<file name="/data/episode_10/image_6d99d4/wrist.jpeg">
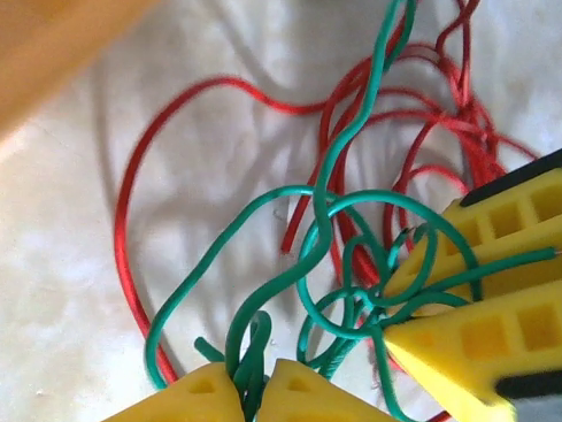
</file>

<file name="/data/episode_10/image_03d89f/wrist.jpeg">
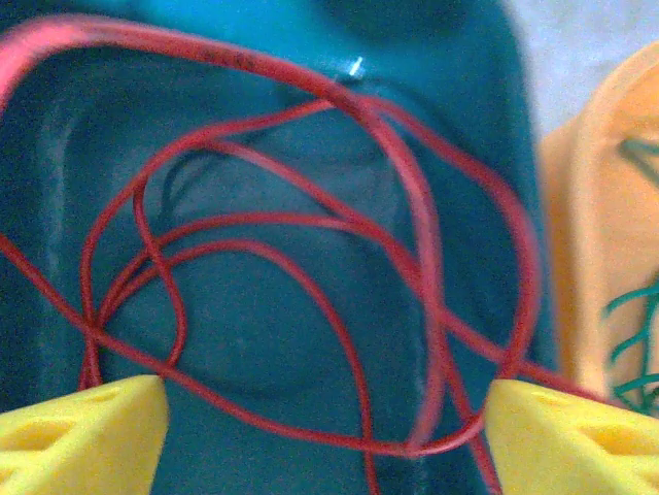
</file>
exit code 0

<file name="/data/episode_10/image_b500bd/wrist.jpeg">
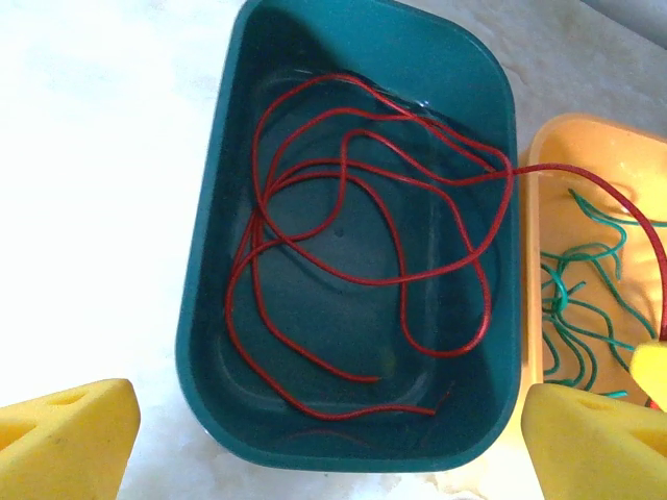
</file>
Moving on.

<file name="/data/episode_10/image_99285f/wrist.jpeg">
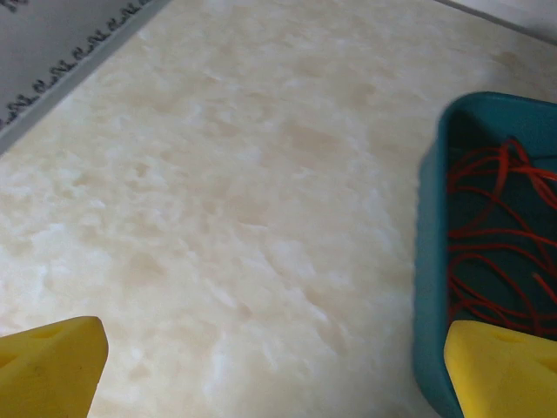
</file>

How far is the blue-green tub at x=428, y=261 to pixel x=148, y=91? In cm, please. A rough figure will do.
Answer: Approx. 28 centimeters
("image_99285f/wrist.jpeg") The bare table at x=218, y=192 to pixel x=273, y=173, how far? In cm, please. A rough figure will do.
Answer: Approx. 5 centimeters
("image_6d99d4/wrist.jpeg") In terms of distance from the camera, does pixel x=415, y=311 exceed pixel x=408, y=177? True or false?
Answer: False
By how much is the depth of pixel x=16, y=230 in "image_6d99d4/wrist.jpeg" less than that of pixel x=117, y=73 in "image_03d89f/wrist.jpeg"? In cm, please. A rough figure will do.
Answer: 4 centimeters
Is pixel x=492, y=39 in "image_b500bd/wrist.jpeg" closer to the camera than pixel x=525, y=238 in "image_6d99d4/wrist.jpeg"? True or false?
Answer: False
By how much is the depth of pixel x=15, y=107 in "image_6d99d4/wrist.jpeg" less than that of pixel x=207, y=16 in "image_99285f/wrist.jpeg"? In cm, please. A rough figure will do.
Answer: 26 centimeters
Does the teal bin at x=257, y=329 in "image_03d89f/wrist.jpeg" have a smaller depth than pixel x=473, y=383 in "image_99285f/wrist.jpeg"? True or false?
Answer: False
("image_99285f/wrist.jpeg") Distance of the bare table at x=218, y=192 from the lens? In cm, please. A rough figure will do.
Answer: Approx. 28 centimeters
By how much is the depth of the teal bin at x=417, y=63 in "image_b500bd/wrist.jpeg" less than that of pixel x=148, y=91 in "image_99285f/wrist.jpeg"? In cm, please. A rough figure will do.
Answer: 6 centimeters
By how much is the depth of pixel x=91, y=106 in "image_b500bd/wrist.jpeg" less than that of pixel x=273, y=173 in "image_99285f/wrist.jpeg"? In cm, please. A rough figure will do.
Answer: 6 centimeters
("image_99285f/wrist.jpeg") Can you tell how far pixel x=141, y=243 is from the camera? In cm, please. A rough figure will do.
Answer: Approx. 26 centimeters
